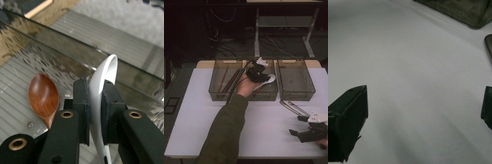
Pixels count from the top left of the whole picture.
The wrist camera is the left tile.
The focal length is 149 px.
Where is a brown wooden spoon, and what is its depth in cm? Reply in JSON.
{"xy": [44, 98], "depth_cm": 19.6}
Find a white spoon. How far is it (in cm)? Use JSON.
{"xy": [101, 82], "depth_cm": 9.3}
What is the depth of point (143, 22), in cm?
27.0
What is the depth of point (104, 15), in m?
0.306
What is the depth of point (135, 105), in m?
0.161
